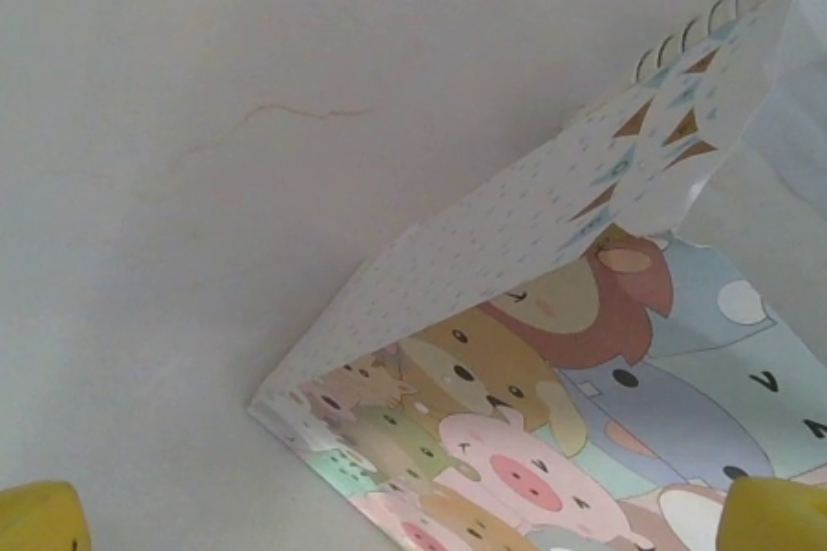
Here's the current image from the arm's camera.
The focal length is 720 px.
### How far should I advance the hand so its fingertips are level with the cartoon-printed paper bag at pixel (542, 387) in mm? No need to be exact. Digits only.
81

### Where does the cartoon-printed paper bag sit laterally compared with the fingertips in mm? No need to be exact. Digits only. Count right as positive.
36

